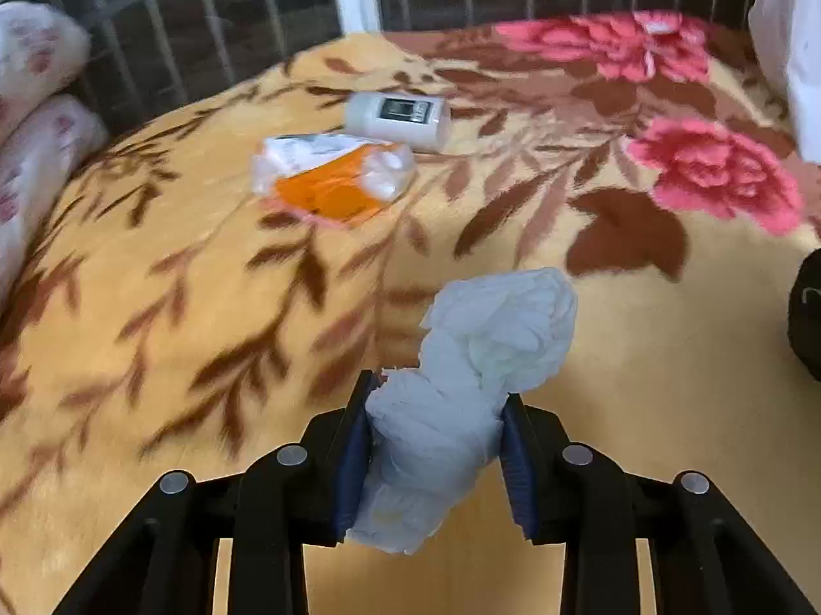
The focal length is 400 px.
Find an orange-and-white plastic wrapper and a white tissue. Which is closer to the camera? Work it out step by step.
Orange-and-white plastic wrapper: at (337, 178), depth ≈ 23.5 cm
White tissue: at (500, 334), depth ≈ 9.3 cm
Comparison: 9.3 < 23.5
Answer: white tissue
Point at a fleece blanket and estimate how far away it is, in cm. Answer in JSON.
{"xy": [179, 325], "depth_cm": 21.7}
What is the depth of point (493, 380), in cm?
9.2
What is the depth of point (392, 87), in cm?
39.4
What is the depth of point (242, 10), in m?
0.490
